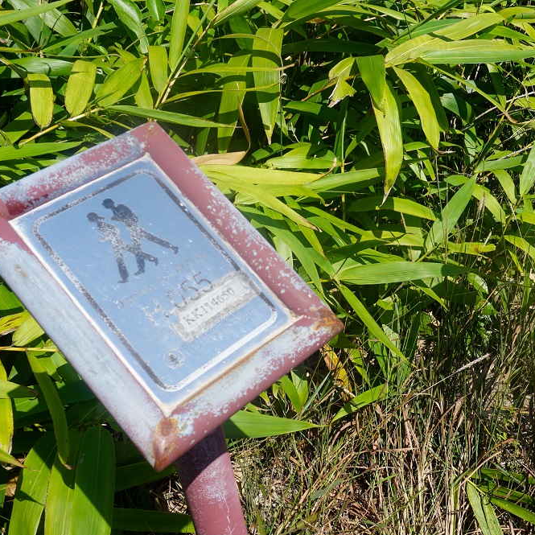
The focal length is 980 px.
Question: Where along the depth axis is the rusty metal sign, counting from the camera? Report lengths in inches. Answer in JSON.
Answer: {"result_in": 32.9}

